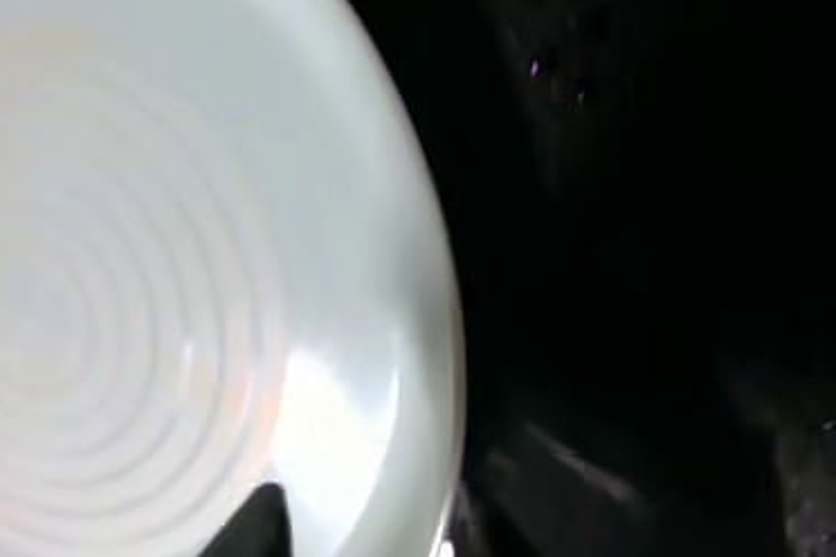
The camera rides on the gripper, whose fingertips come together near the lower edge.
### I need the distance between the fingertips and the plate near 57,295. A rough figure will do.
~0.09 meters.

